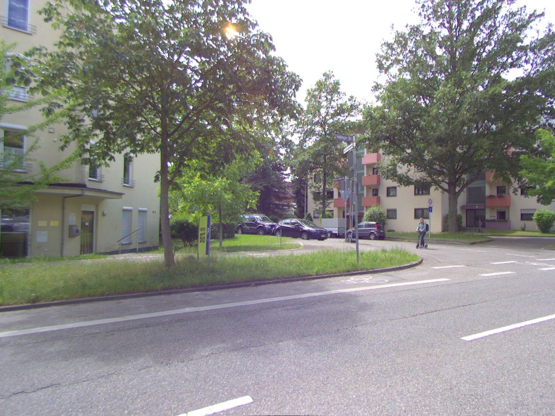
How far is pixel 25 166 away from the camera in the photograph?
587 inches

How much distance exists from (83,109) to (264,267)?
554cm

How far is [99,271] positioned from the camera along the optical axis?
25.4 ft

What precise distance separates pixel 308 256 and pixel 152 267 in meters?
4.61

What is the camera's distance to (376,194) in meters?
43.8

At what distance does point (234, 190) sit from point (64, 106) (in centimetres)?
914

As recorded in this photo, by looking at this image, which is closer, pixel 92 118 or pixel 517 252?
pixel 92 118

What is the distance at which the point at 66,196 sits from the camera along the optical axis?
16.0 meters

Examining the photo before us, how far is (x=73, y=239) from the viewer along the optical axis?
53.7 feet

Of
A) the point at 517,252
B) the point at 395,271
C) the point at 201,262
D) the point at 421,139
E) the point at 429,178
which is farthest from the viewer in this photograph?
the point at 429,178

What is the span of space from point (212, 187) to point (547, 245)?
1924 cm

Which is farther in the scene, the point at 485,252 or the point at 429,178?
the point at 429,178

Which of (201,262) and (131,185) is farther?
(131,185)

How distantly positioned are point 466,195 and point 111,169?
3951 centimetres

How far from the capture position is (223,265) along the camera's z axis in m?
9.12

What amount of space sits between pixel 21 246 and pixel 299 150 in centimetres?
2533

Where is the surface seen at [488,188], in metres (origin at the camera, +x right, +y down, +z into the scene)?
(25.18, -2.25, 40.10)

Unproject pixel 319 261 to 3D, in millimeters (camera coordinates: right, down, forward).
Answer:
(1272, 1552, 10228)

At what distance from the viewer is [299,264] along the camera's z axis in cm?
980

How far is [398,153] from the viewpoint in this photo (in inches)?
1443

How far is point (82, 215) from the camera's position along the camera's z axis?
1736 cm

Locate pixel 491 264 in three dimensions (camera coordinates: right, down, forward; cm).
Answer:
(740, 187, 1164)

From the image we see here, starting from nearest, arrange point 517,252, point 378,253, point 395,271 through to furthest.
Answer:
1. point 395,271
2. point 378,253
3. point 517,252
